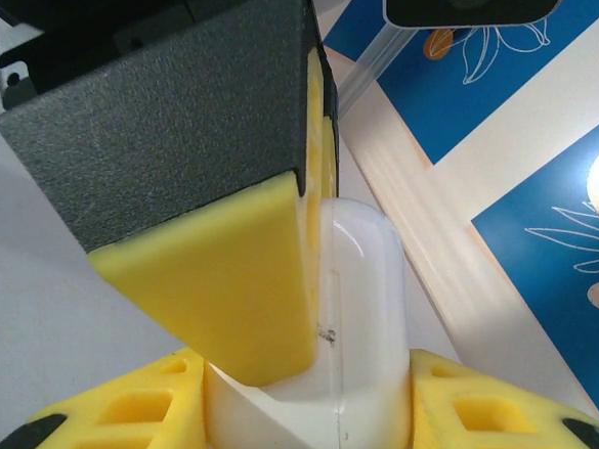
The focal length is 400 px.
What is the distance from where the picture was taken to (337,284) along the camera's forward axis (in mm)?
77

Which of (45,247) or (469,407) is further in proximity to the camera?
(45,247)

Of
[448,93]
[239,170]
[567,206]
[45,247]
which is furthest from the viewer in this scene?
[448,93]

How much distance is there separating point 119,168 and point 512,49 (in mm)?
736

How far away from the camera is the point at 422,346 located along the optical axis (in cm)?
58.0

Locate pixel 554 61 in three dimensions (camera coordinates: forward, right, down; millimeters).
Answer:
(588, 378, -241)

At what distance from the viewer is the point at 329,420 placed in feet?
0.237

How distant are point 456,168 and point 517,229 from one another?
0.490 feet

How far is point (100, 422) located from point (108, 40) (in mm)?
75

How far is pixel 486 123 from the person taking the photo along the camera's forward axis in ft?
2.152

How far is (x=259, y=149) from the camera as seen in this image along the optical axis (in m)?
0.062

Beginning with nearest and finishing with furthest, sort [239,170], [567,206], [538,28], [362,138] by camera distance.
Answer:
[239,170] < [567,206] < [538,28] < [362,138]

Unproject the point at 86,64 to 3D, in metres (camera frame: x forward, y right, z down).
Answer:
(0.086, -0.045, -0.034)

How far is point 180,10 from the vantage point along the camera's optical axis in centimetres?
8.1

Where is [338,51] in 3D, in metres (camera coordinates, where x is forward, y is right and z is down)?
(0.802, 0.078, -0.345)

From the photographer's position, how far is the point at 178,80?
65 millimetres

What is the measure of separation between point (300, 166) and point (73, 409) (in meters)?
0.054

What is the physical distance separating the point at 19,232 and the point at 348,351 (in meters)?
0.368

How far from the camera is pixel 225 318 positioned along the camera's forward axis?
6.9 centimetres

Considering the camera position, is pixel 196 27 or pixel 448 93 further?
pixel 448 93

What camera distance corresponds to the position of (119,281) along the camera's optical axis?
6.4 centimetres

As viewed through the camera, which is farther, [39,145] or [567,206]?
[567,206]

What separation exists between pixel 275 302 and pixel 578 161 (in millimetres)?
625
